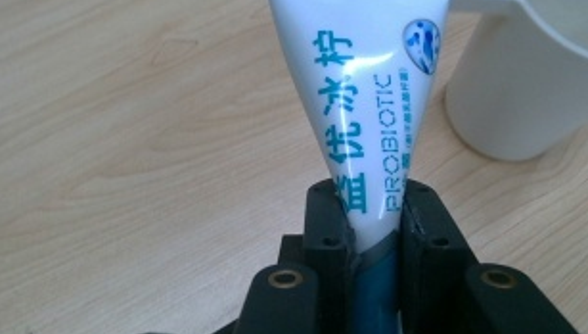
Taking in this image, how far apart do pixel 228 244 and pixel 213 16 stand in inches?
5.85

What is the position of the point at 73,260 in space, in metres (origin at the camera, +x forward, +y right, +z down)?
(0.223, -0.114, 0.049)

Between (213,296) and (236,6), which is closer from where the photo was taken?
(213,296)

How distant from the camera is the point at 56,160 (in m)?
0.24

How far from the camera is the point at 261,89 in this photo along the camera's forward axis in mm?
257

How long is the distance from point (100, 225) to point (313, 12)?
18.9 cm

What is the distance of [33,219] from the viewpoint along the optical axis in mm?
232

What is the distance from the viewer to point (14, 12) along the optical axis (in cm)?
28.4

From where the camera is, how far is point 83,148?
0.810 ft

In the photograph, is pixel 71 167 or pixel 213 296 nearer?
pixel 213 296

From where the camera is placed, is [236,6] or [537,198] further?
[236,6]

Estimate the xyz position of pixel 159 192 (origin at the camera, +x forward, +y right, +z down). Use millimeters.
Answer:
(235, -73, 15)

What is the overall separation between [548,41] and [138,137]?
8.29 inches

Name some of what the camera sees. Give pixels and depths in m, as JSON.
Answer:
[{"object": "cup", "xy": [581, 50], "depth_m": 0.144}, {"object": "white-and-teal soft plastic tube", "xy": [355, 83], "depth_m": 0.086}]

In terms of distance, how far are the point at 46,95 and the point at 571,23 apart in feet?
0.97

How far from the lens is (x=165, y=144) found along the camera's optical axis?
0.25 m

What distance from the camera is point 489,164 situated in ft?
0.76

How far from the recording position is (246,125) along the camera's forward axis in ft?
0.81
